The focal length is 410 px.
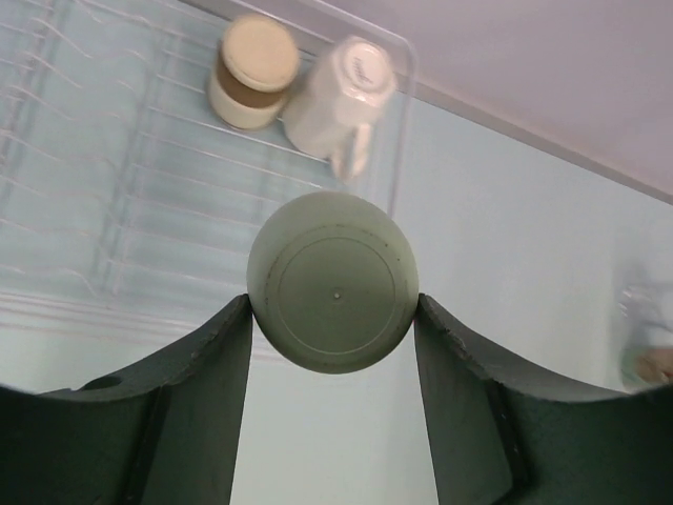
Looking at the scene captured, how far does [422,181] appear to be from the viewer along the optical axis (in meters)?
0.510

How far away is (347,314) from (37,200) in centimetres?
35.7

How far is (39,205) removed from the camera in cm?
35.8

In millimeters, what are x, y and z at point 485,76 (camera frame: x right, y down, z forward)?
(176, -218, 496)

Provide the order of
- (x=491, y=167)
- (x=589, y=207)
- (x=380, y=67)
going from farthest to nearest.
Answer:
(x=589, y=207)
(x=491, y=167)
(x=380, y=67)

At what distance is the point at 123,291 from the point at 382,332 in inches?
12.65

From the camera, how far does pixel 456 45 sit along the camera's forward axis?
1.496 feet

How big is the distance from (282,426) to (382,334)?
0.326 meters

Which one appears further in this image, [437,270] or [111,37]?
[437,270]

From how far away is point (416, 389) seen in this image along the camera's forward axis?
1.566 ft

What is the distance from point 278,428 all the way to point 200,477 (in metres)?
0.351

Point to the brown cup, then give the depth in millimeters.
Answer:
(252, 72), 335 millimeters

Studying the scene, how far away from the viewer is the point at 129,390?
6.8 cm

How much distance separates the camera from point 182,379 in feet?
0.260

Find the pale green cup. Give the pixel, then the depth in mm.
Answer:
[334,279], 132 mm

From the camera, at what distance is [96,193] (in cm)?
37.6

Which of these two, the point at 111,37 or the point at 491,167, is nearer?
the point at 111,37

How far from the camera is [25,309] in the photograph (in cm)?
34.7

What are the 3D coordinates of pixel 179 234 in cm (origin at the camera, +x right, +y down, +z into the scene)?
(-15.6, -2.1, 39.8)
